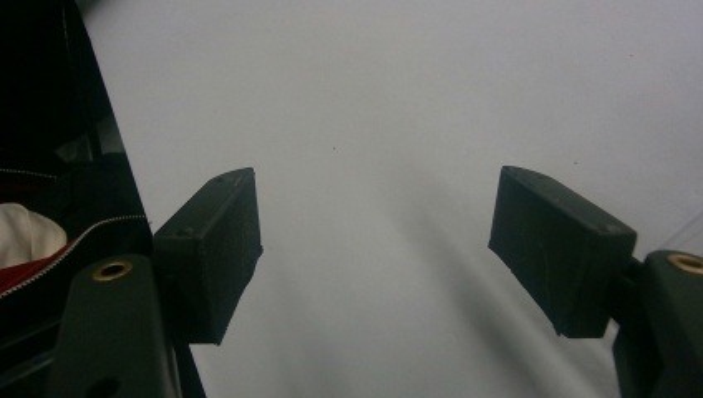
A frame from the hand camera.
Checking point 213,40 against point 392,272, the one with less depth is point 392,272.
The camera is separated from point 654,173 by 14 cm.
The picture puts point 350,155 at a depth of 19 cm.
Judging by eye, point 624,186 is 14 cm from the camera.
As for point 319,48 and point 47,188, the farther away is point 47,188.
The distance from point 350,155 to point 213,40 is 17 cm.
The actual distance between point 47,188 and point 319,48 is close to 27 cm.
